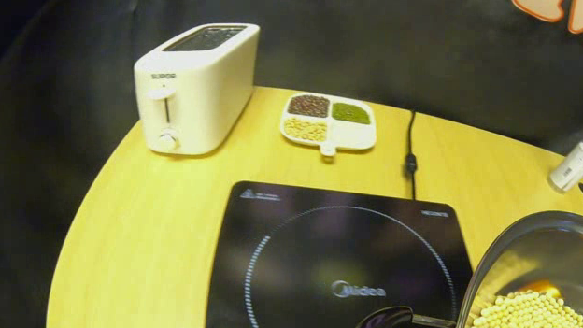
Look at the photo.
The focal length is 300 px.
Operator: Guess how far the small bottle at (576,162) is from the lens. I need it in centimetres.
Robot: Roughly 39.8 cm from the viewpoint.
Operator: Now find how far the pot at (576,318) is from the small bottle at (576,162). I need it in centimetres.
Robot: The distance is about 47.1 cm.
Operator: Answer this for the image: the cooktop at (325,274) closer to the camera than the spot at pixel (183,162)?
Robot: Yes.
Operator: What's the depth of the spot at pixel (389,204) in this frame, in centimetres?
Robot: I'd say 31.5 cm.
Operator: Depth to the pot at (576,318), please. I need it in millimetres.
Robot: The depth is 121 mm.
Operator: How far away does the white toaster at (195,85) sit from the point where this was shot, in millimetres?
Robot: 338 mm, roughly.
